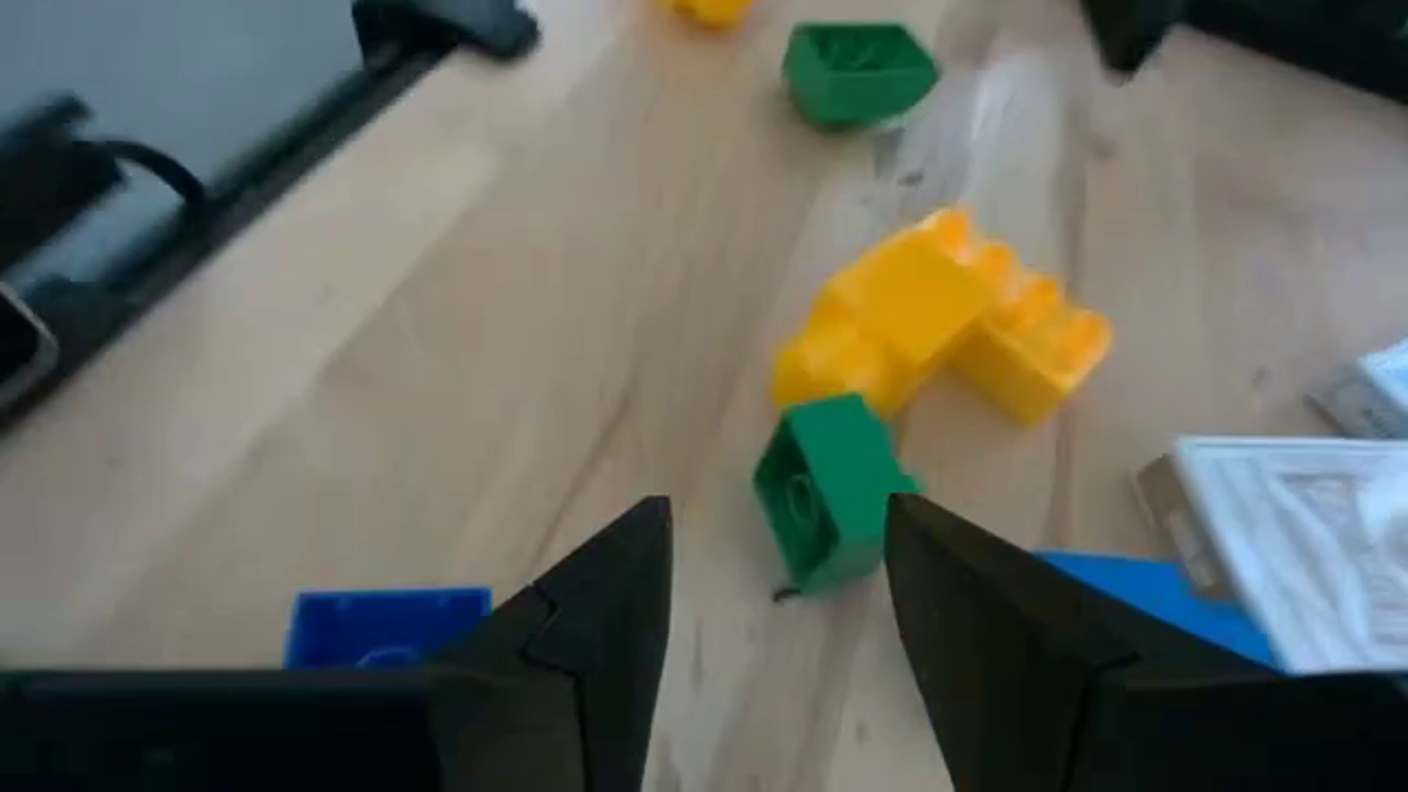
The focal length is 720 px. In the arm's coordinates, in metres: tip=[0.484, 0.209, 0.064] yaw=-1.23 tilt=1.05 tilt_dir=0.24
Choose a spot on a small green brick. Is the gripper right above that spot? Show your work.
Small green brick: at (826, 496)
Where the gripper would land: (717, 643)
Gap right in the image ≈ 0.017 m
Gap up in the image ≈ 0.020 m
Image right, in the arm's axes = (cos(yaw), sin(yaw)) = (cos(-1.23), sin(-1.23)) = (0.334, -0.942)
Image up, in the arm's axes = (-sin(yaw), cos(yaw)) = (0.942, 0.334)
Move = gap right × image right + gap up × image up = 0.017 × (0.334, -0.942) + 0.020 × (0.942, 0.334) = (0.025, -0.009) m
New position = tip + move = (0.484, 0.209) + (0.025, -0.009) = (0.509, 0.200) m
Distance to move = √(0.025² + (-0.009)²) = 0.027 m
Lined up (within 0.02 m)? 0.027 ≥ 0.02, so no
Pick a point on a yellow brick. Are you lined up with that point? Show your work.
Yellow brick: at (942, 320)
Where the gripper would land: (717, 643)
Gap right in the image ≈ 0.050 m
Gap up in the image ≈ 0.070 m
Image right, in the arm's axes = (cos(yaw), sin(yaw)) = (cos(-1.23), sin(-1.23)) = (0.334, -0.942)
Image up, in the arm's axes = (-sin(yaw), cos(yaw)) = (0.942, 0.334)
Move = gap right × image right + gap up × image up = 0.050 × (0.334, -0.942) + 0.070 × (0.942, 0.334) = (0.083, -0.024) m
New position = tip + move = (0.484, 0.209) + (0.083, -0.024) = (0.567, 0.185) m
Distance to move = √(0.083² + (-0.024)²) = 0.086 m
Lined up (within 0.02 m)? 0.086 ≥ 0.02, so no
